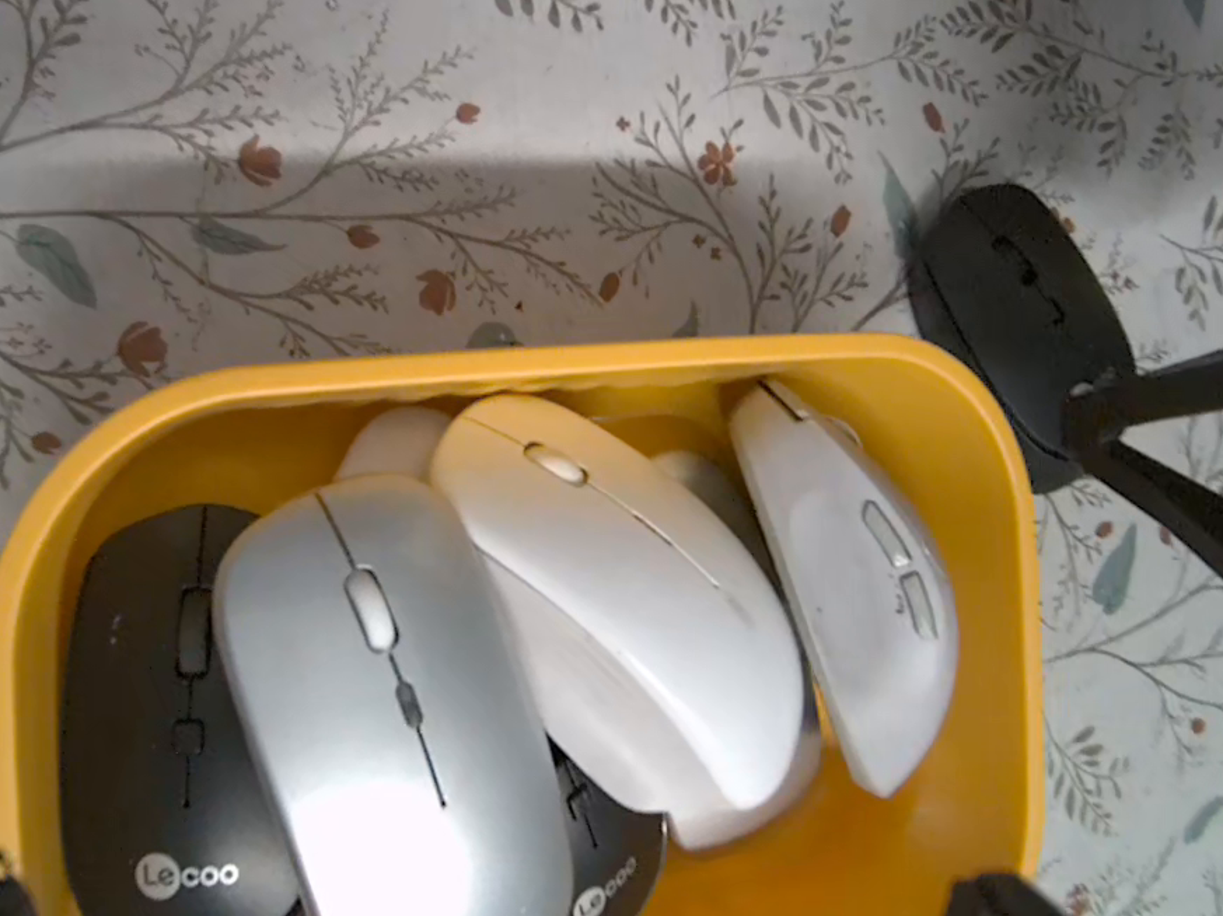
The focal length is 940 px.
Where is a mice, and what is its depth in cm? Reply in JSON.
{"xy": [395, 761], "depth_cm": 17.7}
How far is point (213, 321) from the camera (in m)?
0.237
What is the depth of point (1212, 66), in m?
0.353
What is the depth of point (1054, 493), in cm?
32.7
